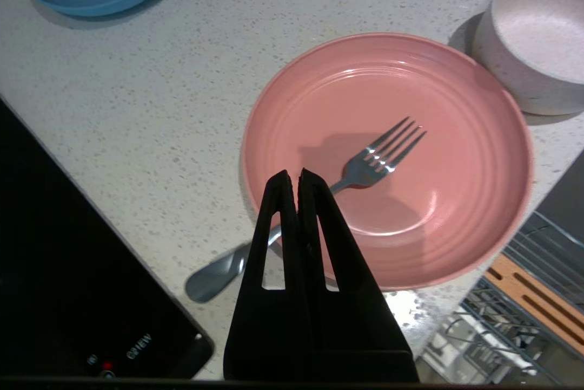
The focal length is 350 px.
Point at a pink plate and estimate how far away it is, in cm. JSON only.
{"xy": [460, 217], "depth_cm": 24.7}
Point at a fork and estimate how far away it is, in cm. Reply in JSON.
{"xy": [379, 157], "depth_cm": 27.0}
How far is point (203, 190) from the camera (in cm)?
29.4
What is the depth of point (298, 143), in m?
0.284
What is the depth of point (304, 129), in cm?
28.6
